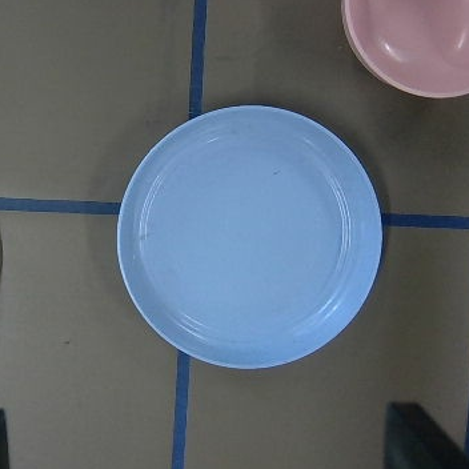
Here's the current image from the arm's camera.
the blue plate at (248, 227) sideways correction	Right: 0.067 m.
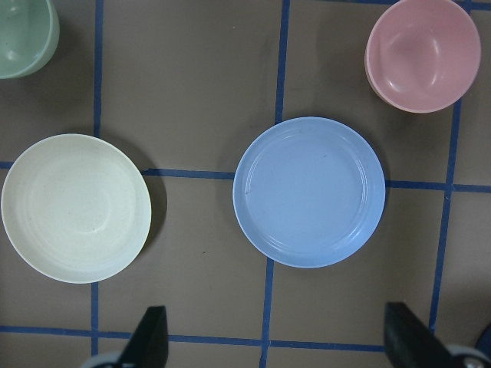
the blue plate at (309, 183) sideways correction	Right: 0.073 m.
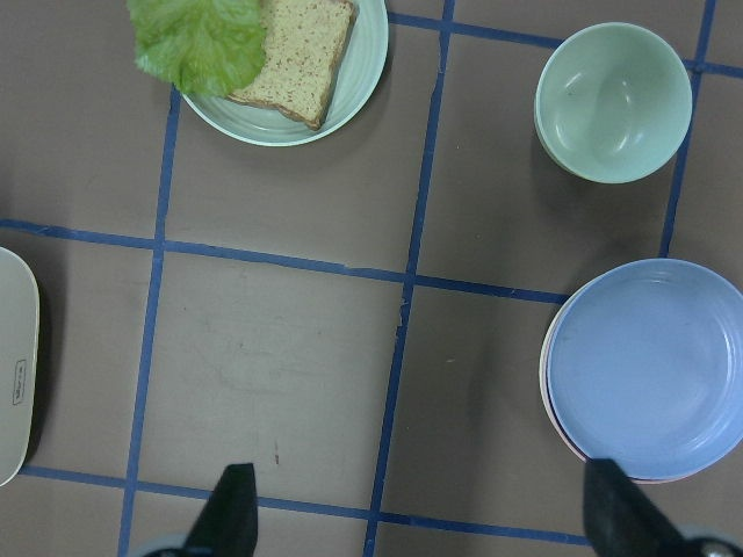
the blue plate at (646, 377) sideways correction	Right: 0.254 m.
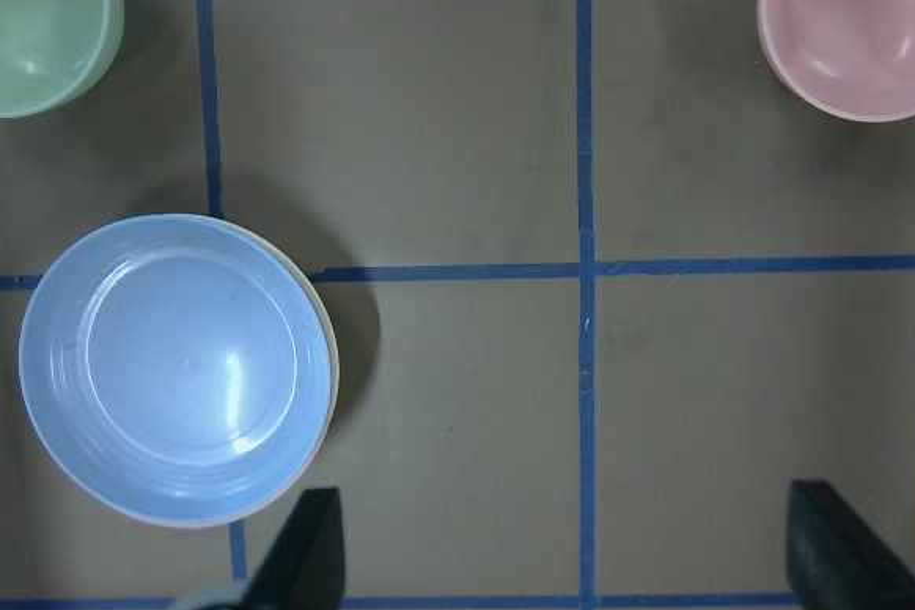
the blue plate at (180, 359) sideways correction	Left: 0.235 m.
